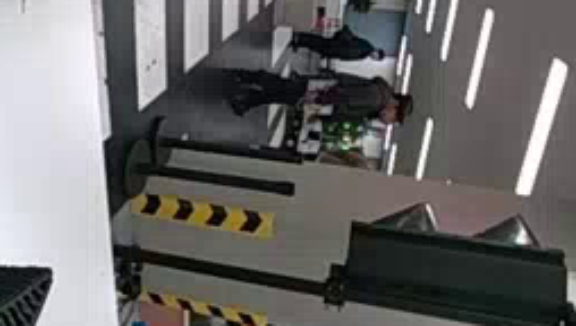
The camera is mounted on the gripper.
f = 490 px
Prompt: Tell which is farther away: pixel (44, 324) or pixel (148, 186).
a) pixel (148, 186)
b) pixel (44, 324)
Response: a

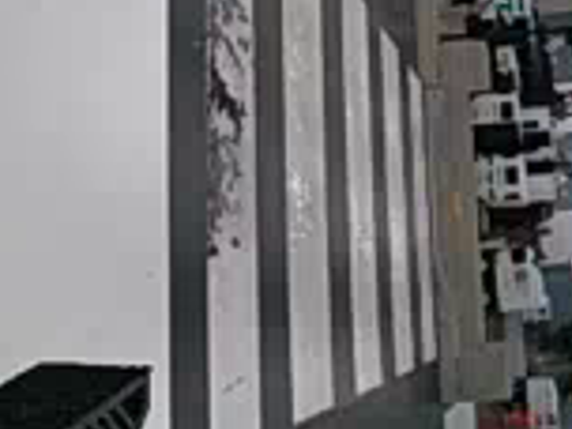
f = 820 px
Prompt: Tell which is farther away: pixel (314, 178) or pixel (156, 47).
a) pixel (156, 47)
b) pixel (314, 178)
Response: b

